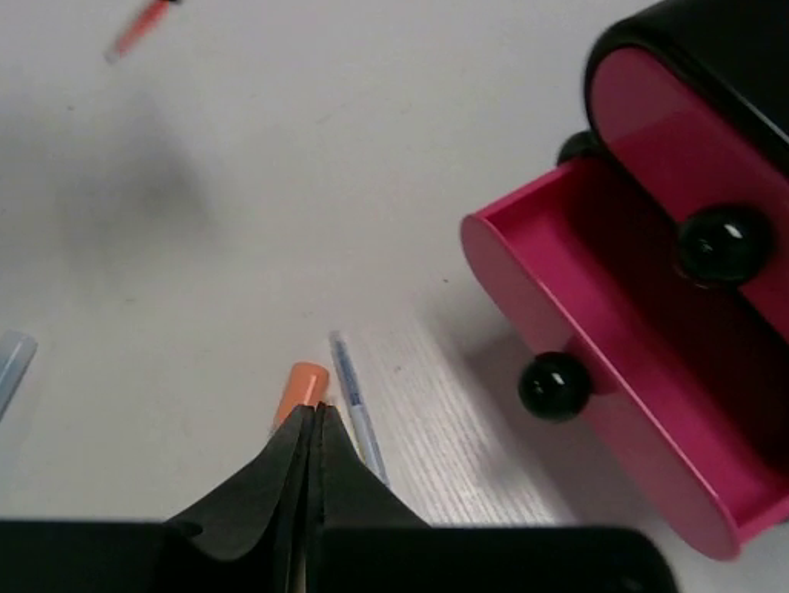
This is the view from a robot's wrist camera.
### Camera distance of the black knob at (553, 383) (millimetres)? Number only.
246

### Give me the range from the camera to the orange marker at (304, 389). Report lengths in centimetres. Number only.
35.0

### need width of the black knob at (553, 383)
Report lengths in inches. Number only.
1.1

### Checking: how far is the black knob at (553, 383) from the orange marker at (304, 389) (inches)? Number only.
5.9

